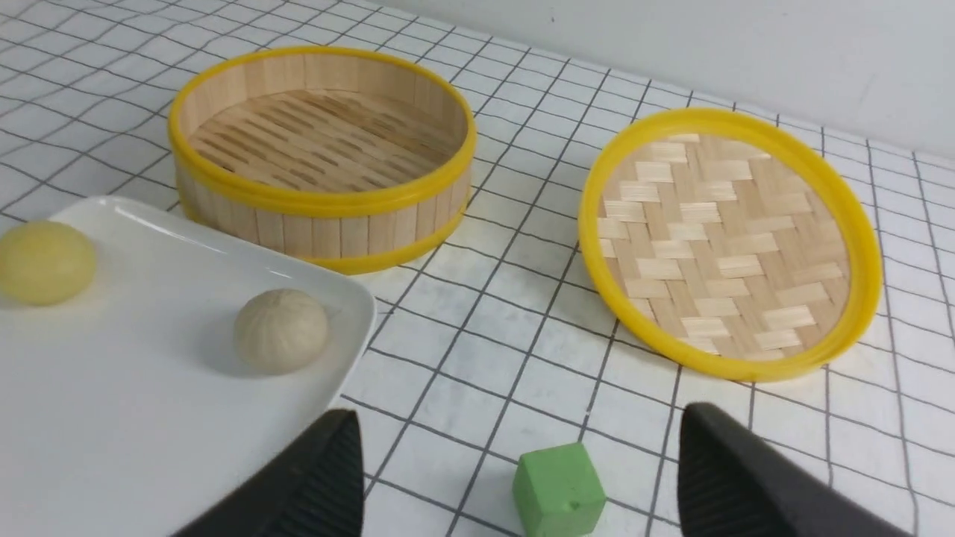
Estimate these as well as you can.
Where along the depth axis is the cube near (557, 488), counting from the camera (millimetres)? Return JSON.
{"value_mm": 333}
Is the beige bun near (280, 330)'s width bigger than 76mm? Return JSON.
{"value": false}
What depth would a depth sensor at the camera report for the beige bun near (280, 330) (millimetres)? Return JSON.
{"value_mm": 381}
